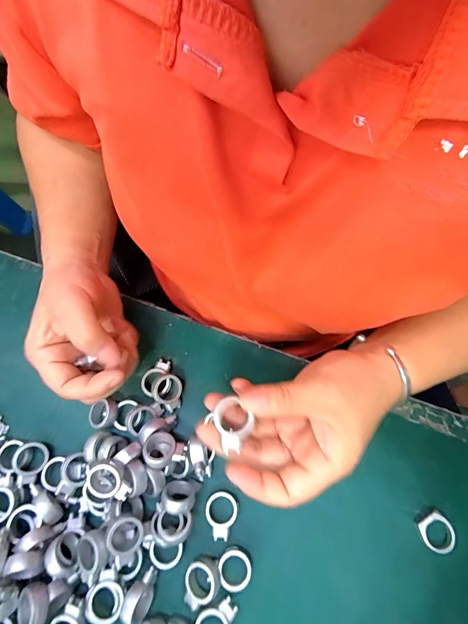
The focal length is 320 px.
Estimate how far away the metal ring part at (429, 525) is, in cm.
25.6
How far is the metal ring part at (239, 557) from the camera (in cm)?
24.6
